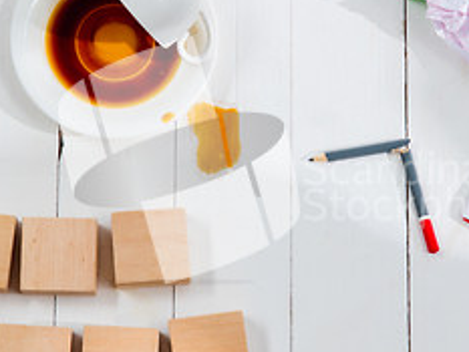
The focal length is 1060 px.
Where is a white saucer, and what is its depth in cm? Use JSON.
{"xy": [67, 99], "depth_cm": 77.5}
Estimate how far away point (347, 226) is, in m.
0.799
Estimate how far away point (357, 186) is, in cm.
80.1
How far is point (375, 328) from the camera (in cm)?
79.2
